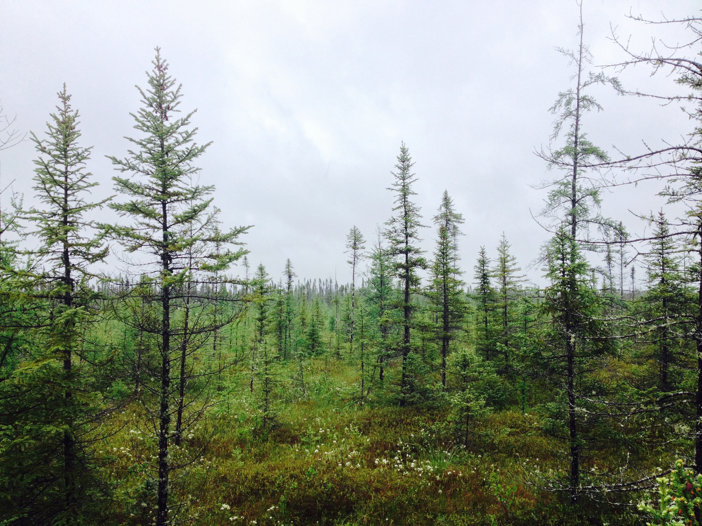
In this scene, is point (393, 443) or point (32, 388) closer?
point (32, 388)

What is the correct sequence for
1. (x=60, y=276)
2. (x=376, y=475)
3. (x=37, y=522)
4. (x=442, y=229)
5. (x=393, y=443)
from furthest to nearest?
(x=442, y=229) → (x=393, y=443) → (x=376, y=475) → (x=60, y=276) → (x=37, y=522)

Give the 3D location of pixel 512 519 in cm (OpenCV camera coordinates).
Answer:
(417, 663, 704)

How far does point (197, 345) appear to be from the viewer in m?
7.19

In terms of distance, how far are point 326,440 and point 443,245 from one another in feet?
38.7

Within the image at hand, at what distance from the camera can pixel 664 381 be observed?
1384 centimetres

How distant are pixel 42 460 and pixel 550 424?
12.6 m

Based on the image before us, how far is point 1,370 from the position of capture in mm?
6371

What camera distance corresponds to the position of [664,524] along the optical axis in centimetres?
352

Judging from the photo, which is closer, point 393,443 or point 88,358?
point 88,358

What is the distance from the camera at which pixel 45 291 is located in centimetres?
657

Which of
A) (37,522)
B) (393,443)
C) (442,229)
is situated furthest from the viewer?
(442,229)

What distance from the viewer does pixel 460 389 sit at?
1379 centimetres

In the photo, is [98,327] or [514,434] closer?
[98,327]

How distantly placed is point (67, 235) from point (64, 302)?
5.67 ft

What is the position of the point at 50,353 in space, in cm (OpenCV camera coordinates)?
(-646, 196, 588)

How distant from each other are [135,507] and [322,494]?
16.0 ft

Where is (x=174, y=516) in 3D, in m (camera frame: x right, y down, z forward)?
(-3.99, 5.74, 6.17)

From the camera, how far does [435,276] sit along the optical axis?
1689 cm

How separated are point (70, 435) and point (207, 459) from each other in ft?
17.4

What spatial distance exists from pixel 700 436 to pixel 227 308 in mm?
9855

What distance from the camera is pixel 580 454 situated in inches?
388

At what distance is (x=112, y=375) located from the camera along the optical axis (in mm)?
10375
